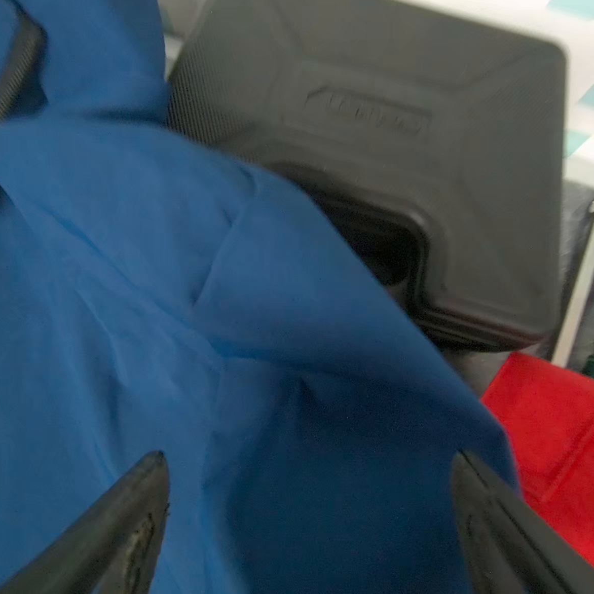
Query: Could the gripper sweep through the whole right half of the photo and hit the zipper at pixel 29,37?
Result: no
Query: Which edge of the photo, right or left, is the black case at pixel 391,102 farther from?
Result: left
